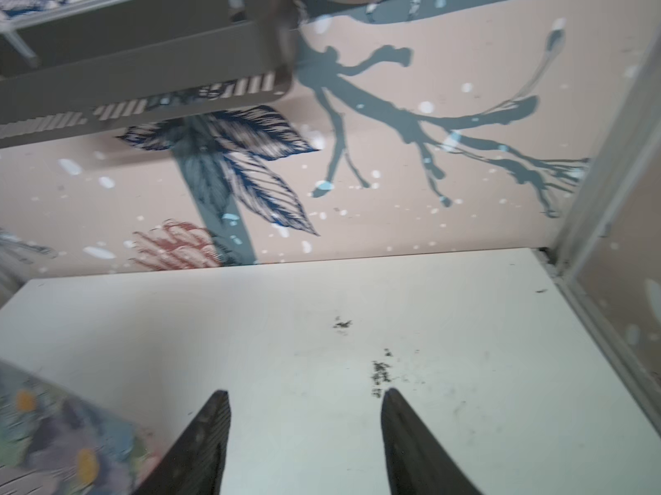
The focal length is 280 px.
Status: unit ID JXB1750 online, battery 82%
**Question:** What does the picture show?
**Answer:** Two dark gripper fingers reach over a scuffed white surface with a flower-patterned item at the left, in front of a pinkish wall decorated with blue branches and leaves.

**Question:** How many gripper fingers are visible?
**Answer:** Two

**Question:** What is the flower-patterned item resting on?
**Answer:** The flower-patterned item is on the white surface.

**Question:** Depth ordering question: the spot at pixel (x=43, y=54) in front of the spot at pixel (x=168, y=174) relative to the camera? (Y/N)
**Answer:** Y

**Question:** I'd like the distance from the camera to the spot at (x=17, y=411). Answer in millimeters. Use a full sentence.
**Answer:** Seen from the camera, the spot at (x=17, y=411) lies at a depth of 180 millimetres.

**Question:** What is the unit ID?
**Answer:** The unit ID is JXB1750.

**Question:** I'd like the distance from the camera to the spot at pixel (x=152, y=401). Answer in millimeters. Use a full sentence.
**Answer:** The camera is separated from the spot at pixel (x=152, y=401) by 396 millimetres.

